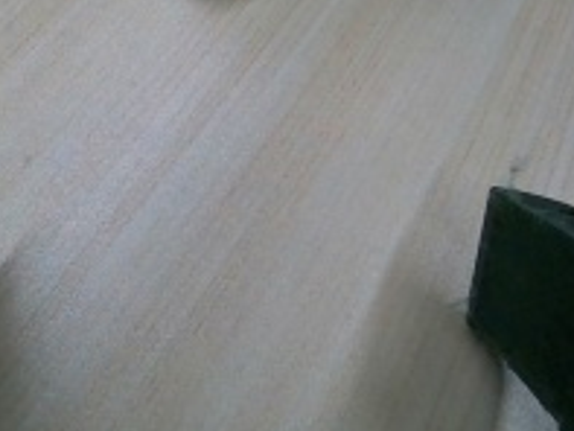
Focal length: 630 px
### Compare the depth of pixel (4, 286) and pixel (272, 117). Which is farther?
pixel (272, 117)

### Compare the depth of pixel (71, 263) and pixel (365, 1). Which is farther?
pixel (365, 1)

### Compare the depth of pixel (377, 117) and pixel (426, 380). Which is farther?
pixel (377, 117)

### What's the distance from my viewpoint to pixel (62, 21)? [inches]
5 inches

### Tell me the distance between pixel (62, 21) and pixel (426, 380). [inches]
4 inches

